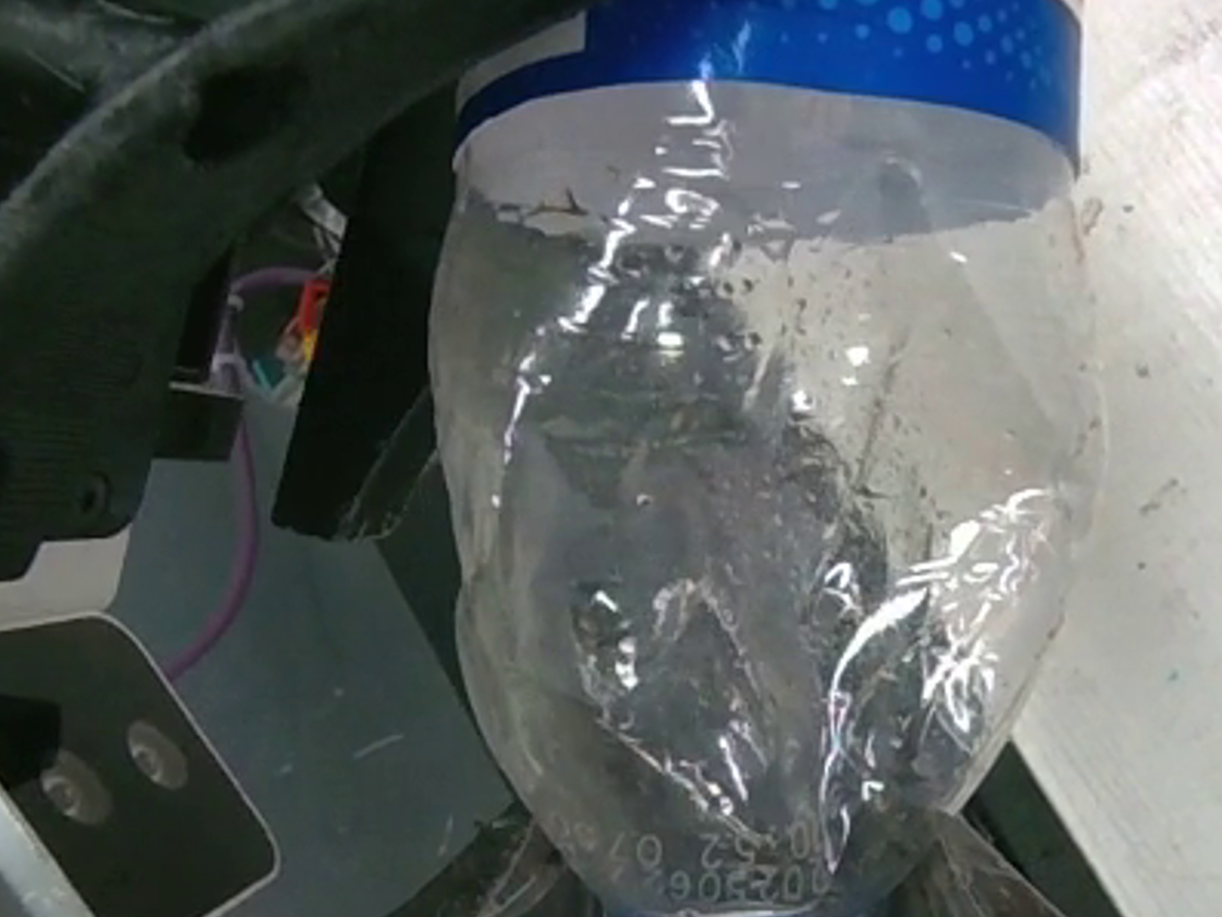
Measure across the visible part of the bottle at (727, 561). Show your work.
Real size ≈ 5.0 cm
Opposite edges: (466, 570), (1072, 551)
Size in pixels = √((1072 - 466)² + (570 - 551)²) = 606 px
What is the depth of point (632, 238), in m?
0.10
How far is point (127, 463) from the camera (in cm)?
12.2
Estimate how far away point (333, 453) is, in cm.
16.8
